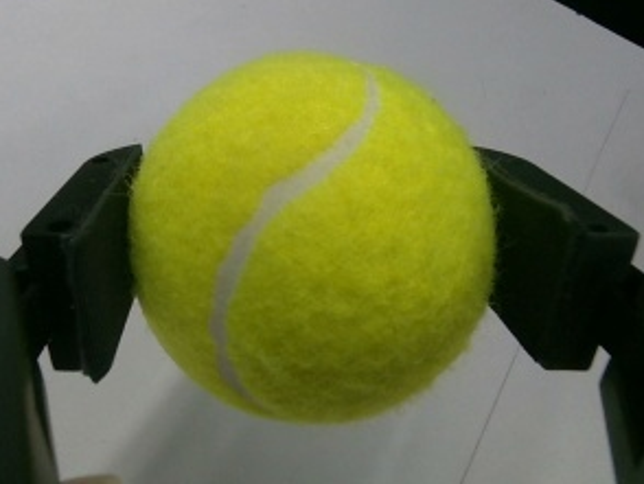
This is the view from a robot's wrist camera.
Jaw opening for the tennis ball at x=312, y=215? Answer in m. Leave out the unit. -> 0.066
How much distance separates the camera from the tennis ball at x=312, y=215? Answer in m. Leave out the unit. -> 0.072
